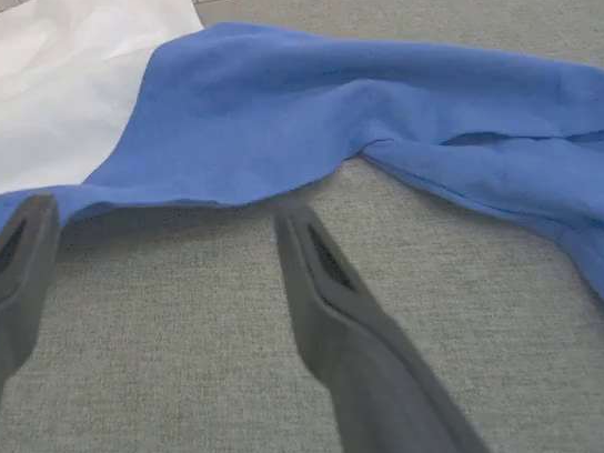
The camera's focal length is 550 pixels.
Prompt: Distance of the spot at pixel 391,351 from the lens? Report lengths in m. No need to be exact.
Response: 0.08 metres

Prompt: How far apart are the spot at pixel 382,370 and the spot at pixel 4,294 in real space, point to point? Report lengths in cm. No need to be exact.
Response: 5 centimetres

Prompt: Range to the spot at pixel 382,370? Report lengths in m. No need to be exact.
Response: 0.08 metres

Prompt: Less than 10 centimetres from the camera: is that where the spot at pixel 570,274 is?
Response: no

